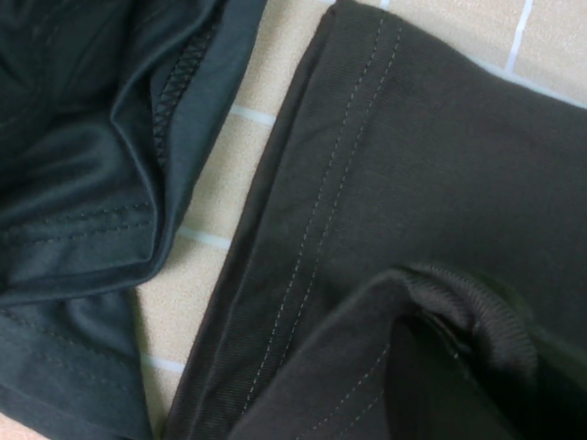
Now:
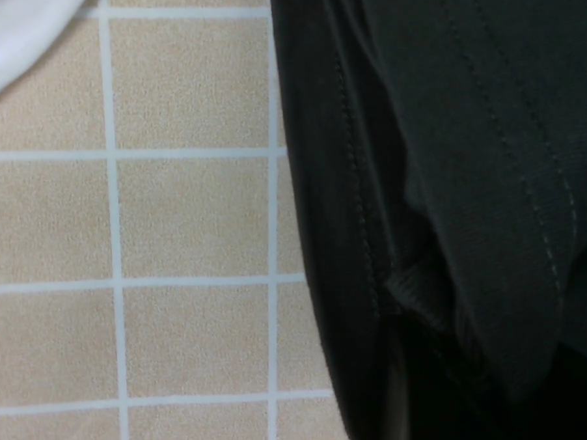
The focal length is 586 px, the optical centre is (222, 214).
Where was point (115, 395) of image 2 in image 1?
out of view
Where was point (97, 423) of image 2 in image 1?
out of view
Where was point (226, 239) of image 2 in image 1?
out of view
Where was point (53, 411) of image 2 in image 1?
out of view
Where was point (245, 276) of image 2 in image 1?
out of view
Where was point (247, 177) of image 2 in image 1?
out of view
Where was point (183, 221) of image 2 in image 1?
out of view
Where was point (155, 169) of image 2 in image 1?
out of view
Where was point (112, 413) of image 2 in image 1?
out of view
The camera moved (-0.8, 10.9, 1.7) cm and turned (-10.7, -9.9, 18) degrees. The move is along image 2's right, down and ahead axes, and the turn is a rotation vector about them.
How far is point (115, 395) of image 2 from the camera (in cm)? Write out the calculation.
Same point in image 1: out of view, so can't triangulate
Depth ≈ 18.6 cm
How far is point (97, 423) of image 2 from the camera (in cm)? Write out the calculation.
Same point in image 1: out of view, so can't triangulate
Depth ≈ 18.7 cm
